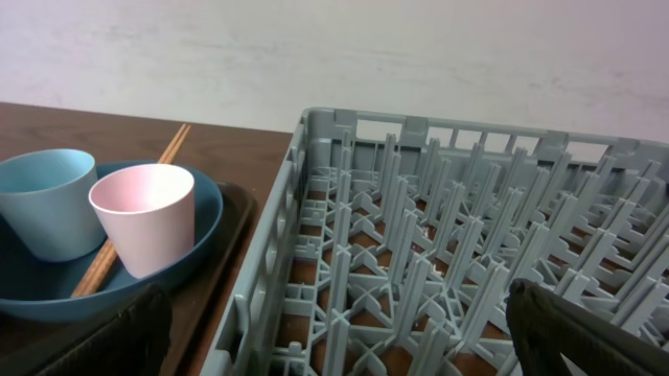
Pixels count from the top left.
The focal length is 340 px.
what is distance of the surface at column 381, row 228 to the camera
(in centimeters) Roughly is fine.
39 cm
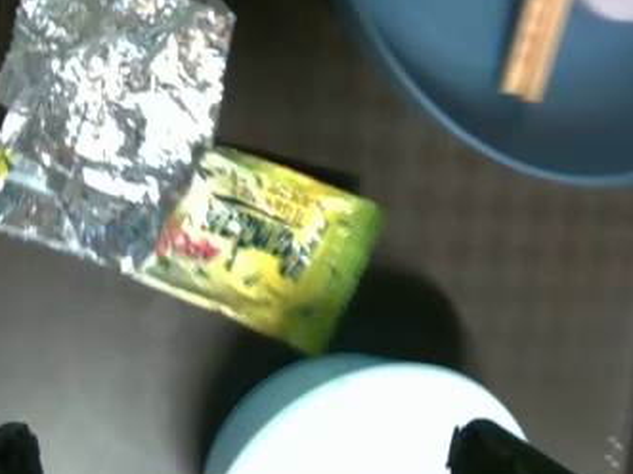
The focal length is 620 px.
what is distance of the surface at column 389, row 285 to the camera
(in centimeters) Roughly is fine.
24 cm
